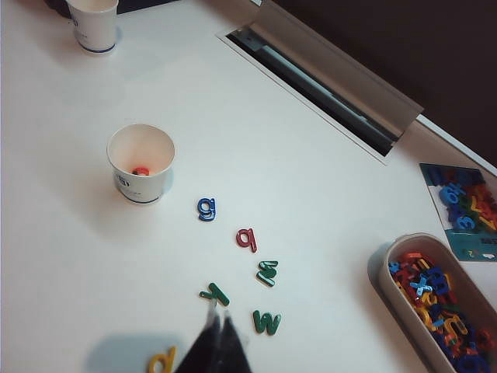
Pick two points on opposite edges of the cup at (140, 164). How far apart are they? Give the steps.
True size ≈ 9.5 cm
Edge pixels: (140, 123), (140, 203)
Size in pixels = 203 - 123 = 80 px
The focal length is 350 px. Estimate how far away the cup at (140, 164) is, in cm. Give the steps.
Depth = focal length * true size / size in pixels = 350 * 9.5 / 80 = 41.6 cm
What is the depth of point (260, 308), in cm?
41.3
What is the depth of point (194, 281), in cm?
41.1
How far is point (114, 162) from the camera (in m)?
0.400
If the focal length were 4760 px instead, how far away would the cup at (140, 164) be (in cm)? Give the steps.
Depth = focal length * true size / size in pixels = 4760 * 9.5 / 80 = 565.2 cm
